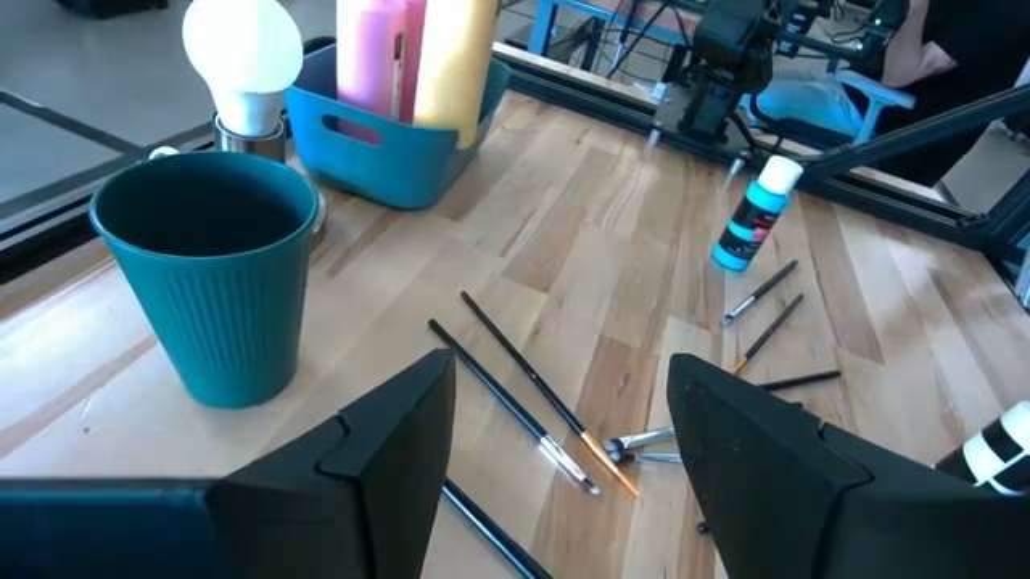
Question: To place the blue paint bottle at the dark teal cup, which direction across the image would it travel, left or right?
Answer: Left

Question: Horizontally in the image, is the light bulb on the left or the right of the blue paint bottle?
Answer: Left

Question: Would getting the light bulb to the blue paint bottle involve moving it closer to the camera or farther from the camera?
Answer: Farther

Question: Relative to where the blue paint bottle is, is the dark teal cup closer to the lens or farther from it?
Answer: Closer

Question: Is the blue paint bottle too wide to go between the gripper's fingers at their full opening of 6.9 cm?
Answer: No

